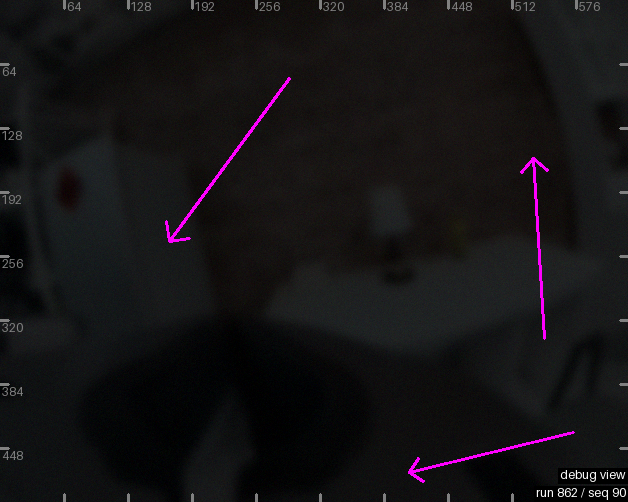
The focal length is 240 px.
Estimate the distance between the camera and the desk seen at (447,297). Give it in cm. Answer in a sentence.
It's roughly 85.5 centimeters from the lens.

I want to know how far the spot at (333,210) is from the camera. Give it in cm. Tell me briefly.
Maybe 122.2 centimeters.

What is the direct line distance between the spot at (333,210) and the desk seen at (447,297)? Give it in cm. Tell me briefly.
~63.3 centimeters

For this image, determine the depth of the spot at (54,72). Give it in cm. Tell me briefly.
81.6 centimeters from the camera.

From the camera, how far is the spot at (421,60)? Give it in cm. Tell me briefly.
Roughly 104.3 centimeters from the viewpoint.

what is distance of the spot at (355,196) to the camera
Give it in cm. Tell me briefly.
Roughly 120.6 centimeters from the viewpoint.

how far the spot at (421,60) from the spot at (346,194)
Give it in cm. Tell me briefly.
83.0 centimeters or so.

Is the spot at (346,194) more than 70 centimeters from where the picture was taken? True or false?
true

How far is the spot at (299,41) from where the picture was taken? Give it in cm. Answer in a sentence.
Its depth is about 100.8 centimeters.

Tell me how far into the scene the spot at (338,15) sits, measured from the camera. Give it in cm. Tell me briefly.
97.4 centimeters from the camera.

